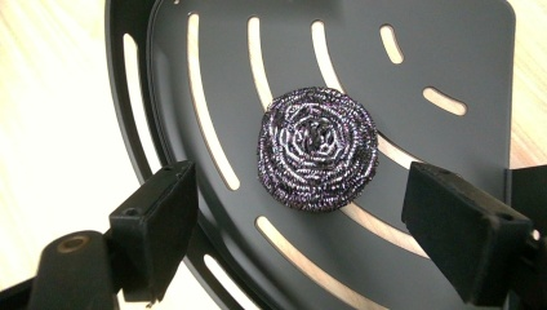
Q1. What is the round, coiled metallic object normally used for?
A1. Scrubbing dirty pots and pans

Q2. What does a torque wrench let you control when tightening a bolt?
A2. It lets you control how much twisting force is applied to the bolt.

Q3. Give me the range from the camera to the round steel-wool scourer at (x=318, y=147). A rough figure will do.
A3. 12 centimeters

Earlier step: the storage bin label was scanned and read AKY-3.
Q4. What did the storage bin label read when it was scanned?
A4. The storage bin label read AKY-3.

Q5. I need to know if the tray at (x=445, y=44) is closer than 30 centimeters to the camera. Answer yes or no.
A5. yes

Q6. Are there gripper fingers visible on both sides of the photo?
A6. Yes, there is a black gripper finger on each side.

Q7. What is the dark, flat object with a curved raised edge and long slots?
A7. A black slotted tray

